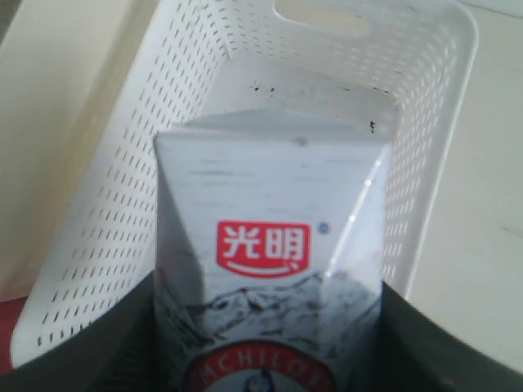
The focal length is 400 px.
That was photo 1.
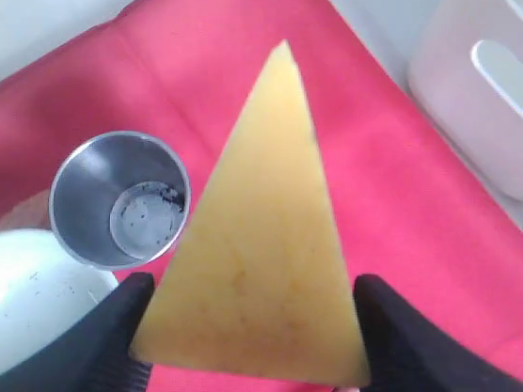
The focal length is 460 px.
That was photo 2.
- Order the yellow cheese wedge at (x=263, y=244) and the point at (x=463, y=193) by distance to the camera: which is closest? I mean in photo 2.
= yellow cheese wedge at (x=263, y=244)
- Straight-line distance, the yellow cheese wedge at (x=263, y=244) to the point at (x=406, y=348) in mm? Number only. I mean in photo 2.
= 33
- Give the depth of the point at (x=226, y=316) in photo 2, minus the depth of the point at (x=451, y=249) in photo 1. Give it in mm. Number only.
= -155
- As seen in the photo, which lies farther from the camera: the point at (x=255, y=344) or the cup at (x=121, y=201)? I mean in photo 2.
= cup at (x=121, y=201)
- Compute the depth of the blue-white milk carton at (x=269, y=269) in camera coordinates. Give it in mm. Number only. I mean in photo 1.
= 75
